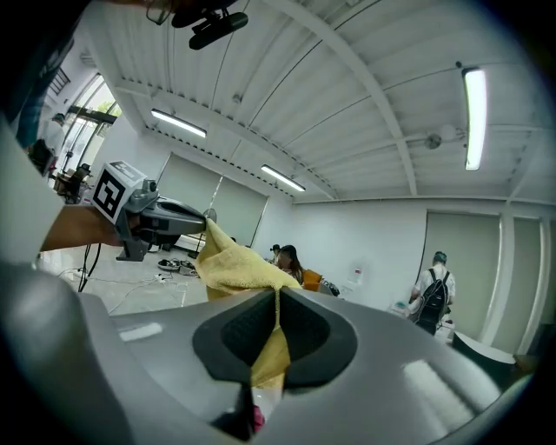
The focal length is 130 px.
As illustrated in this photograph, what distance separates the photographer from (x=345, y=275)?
2.768 m

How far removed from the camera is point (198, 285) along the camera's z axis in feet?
6.824

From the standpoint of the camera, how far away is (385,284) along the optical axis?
1995mm

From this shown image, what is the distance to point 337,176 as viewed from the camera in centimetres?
274.9

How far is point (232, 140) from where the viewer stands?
8.499ft

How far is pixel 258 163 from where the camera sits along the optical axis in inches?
133.77

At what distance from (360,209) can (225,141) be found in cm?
369.3

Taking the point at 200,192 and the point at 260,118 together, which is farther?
the point at 200,192

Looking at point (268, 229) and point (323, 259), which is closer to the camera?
point (323, 259)

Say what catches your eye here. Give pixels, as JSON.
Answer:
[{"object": "yellow towel", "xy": [230, 260]}]

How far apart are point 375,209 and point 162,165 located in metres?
5.992

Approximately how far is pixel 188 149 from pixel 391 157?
491.3cm

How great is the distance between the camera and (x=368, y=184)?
256.7 cm

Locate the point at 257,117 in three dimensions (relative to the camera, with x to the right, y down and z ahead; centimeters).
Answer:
(-30.8, -169.5, 179.7)

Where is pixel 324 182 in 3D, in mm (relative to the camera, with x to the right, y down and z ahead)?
(1243, -1033, 3216)

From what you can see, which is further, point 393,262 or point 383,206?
point 383,206

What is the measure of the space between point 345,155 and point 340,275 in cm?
264.2

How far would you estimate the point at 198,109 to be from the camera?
1656mm
